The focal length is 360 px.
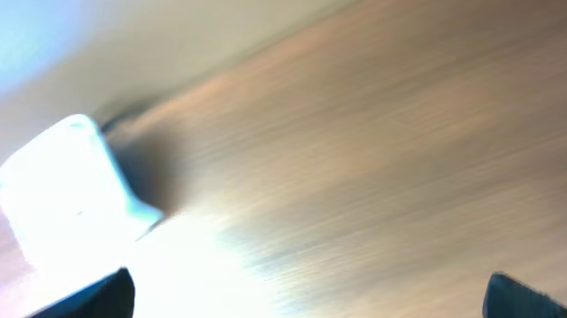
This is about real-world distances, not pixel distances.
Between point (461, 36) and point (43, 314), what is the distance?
1.282 ft

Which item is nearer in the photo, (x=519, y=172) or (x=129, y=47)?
(x=519, y=172)

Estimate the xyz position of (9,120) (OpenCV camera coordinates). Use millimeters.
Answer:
(-297, -42, 413)

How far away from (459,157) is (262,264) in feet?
0.70

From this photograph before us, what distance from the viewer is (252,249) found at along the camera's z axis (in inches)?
14.38

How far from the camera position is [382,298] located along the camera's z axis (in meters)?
0.31

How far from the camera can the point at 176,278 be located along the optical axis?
0.39 meters

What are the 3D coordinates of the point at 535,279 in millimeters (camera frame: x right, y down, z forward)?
(201, 96, 275)

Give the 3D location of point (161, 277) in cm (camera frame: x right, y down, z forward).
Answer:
(-12.7, 12.4, 39.1)

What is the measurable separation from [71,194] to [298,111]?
24.2cm

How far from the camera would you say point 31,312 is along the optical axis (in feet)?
1.43

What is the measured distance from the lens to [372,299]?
31.3 cm

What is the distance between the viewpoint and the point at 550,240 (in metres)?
0.28

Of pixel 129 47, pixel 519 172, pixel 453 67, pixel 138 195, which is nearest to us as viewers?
pixel 519 172

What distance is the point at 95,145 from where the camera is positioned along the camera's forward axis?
0.40 m

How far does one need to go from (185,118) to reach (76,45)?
132 mm

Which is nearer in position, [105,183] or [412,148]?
[412,148]

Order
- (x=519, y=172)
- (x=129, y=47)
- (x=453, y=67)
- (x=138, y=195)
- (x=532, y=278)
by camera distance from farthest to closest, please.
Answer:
(x=138, y=195) > (x=129, y=47) > (x=453, y=67) > (x=519, y=172) > (x=532, y=278)

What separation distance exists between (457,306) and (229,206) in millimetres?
234

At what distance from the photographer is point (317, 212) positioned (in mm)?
353

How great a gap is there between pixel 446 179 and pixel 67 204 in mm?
365

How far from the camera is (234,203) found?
38.7 centimetres
